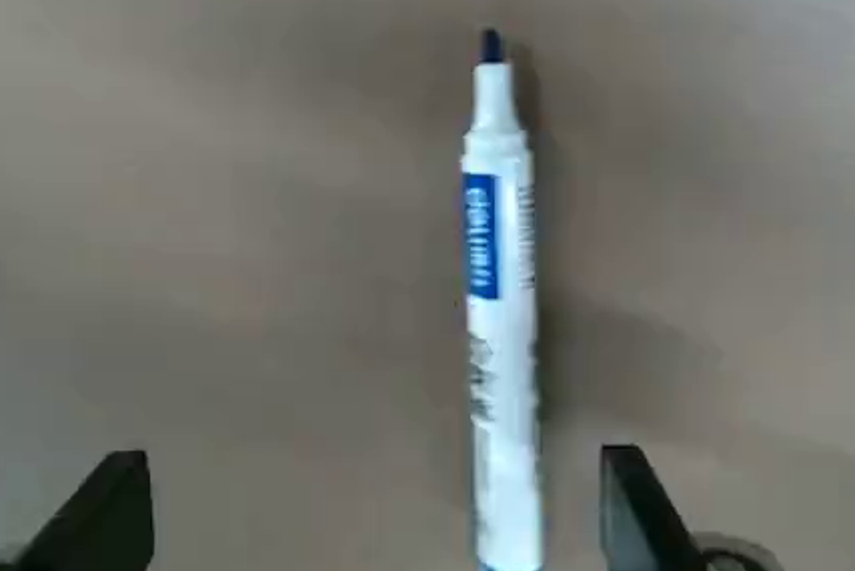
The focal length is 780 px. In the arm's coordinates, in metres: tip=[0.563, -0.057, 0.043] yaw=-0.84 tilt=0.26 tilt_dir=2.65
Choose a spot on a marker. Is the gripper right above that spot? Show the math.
Marker: pixel (499, 321)
Where the gripper would land: (429, 370)
Offset right in the image ≈ 0.019 m
Offset up in the image ≈ 0.018 m
Image right, in the arm's axes = (cos(yaw), sin(yaw)) = (cos(-0.84), sin(-0.84)) = (0.667, -0.745)
Image up, in the arm's axes = (-sin(yaw), cos(yaw)) = (0.745, 0.667)
Move = offset right × image right + offset up × image up = 0.019 × (0.667, -0.745) + 0.018 × (0.745, 0.667) = (0.026, -0.002) m
Target = tip + move = (0.563, -0.057) + (0.026, -0.002) = (0.589, -0.059) m
Distance to move = √(0.026² + (-0.002)²) = 0.026 m
Lined up (within 0.02 m)? 0.026 ≥ 0.02, so no
